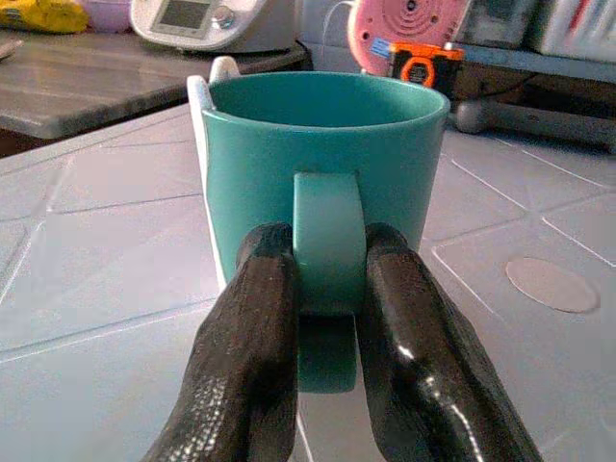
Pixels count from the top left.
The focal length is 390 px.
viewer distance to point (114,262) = 7 inches
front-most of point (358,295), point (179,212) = point (358,295)
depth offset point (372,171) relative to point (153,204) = -5 inches
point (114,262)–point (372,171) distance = 5 inches
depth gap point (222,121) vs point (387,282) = 1 inch
